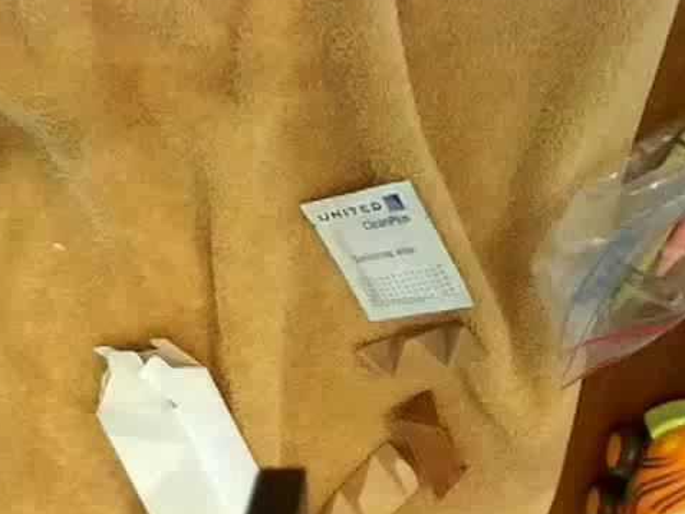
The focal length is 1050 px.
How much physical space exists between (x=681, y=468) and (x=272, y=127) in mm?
281

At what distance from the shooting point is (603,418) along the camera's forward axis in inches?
23.42

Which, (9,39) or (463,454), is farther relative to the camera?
(463,454)

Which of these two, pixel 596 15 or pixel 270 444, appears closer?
pixel 596 15

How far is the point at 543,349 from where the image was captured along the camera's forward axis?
557mm

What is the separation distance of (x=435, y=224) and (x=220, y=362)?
0.441ft

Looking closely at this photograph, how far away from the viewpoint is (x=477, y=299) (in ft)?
1.757

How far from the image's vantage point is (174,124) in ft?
1.634

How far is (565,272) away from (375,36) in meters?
0.153

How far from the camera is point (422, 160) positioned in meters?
0.496

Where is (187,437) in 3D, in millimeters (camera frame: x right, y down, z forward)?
(-77, 90, 521)

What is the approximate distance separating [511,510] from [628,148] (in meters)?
0.231

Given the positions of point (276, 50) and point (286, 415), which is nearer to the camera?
point (276, 50)

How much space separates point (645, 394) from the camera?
58.7 centimetres

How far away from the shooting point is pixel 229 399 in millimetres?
553

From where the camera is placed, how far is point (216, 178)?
0.501m

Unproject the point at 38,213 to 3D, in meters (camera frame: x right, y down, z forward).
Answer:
(-0.147, -0.020, 0.524)

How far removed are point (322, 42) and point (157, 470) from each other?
0.230m

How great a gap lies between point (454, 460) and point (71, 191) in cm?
24.7

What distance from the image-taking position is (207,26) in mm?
480

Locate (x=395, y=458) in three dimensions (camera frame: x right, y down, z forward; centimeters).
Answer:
(3.0, 11.4, 58.4)
